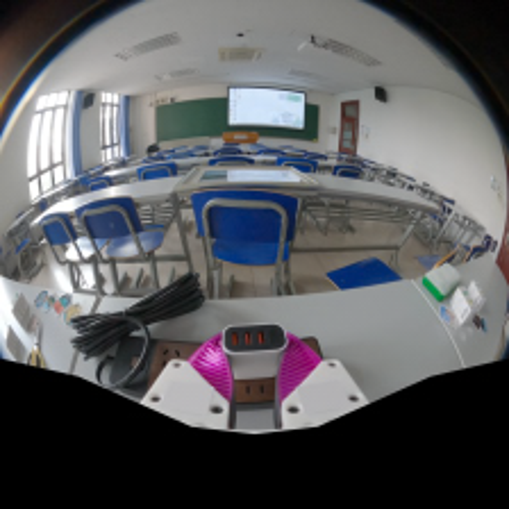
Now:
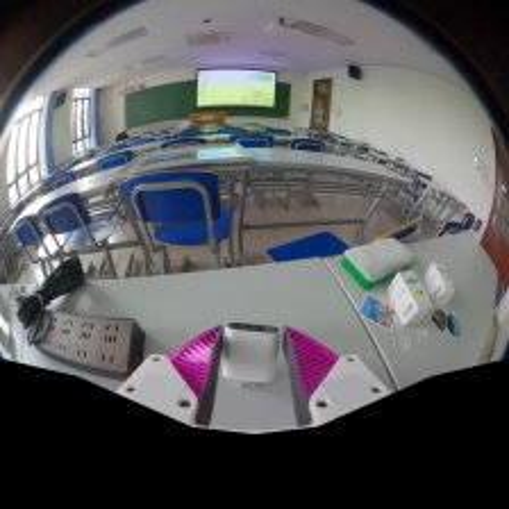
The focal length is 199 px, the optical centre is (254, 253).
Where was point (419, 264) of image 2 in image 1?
[463, 282]
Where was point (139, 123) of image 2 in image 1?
[170, 137]
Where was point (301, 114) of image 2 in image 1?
[329, 137]
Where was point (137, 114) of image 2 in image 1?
[168, 128]
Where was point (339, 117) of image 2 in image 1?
[367, 140]
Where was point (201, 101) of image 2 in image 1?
[232, 119]
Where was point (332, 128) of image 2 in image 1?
[361, 152]
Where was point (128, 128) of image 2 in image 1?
[159, 141]
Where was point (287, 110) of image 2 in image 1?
[316, 132]
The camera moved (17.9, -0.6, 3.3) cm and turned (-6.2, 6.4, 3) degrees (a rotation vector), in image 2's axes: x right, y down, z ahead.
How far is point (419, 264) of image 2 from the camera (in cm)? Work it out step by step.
In image 1: (463, 282)
Lens distortion: too large to triangulate
Estimated depth ≈ 32.5 cm
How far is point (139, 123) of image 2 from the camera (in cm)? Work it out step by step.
In image 1: (170, 137)
Lens distortion: too large to triangulate
Estimated depth ≈ 445.7 cm
